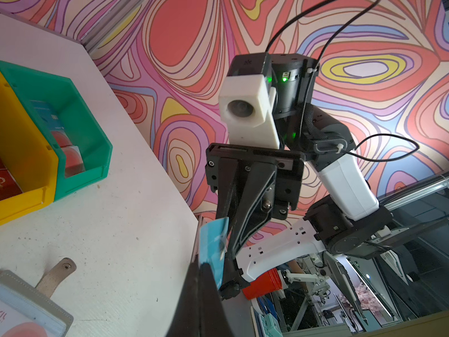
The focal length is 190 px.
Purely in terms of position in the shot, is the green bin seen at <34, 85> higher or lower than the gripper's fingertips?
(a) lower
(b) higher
(b)
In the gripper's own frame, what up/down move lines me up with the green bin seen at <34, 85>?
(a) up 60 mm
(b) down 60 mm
(a)
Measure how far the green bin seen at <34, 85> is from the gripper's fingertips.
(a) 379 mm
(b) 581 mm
(a)
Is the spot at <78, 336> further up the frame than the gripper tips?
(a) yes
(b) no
(b)
